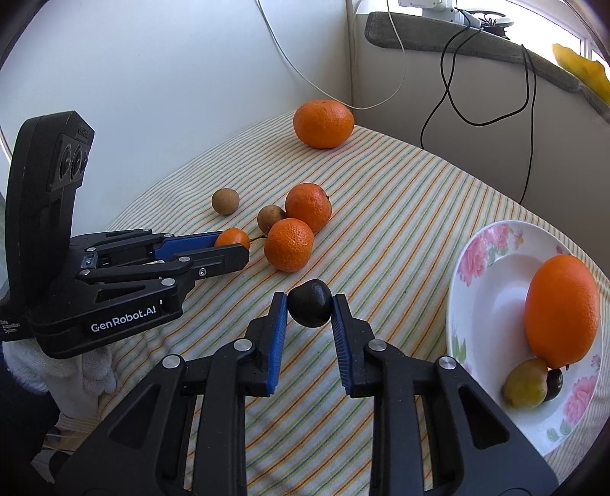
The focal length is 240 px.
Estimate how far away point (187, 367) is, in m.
0.065
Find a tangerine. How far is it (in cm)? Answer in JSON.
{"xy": [231, 237], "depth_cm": 15.8}
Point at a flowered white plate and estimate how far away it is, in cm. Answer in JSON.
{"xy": [480, 282], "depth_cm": 12.1}
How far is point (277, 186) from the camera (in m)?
0.230
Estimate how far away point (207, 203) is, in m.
0.228
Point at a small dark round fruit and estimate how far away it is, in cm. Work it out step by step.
Pixel: (310, 308)
Opposite edges: (301, 284), (321, 326)
Size in the image = √((321 − 301)² + (326 − 284)²) = 47 px
Physical size ≈ 2.3 cm
Depth = focal length × physical size ÷ size in the image = 240 × 2.3 ÷ 47 = 11.7 cm
